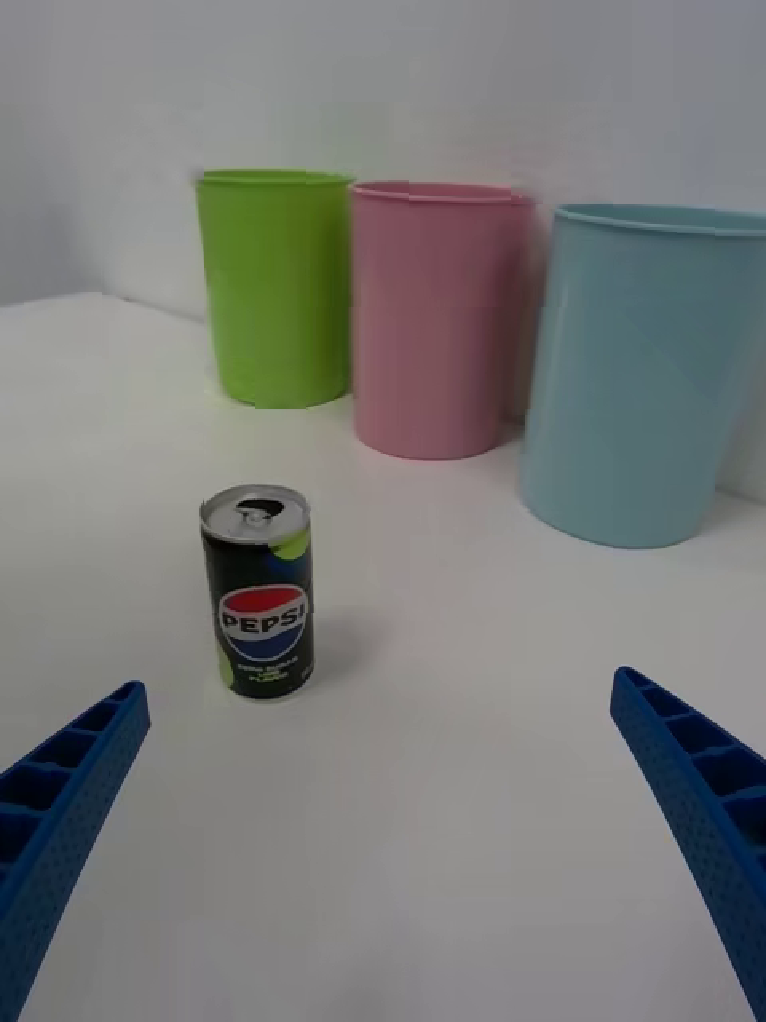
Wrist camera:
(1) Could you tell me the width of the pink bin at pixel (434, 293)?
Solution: Approximately 0.137 metres.
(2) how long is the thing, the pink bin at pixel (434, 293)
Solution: Approximately 0.267 metres.
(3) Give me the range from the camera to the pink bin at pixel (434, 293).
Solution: Approximately 0.505 metres.
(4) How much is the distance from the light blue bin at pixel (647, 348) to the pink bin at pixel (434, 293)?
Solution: Approximately 0.181 metres.
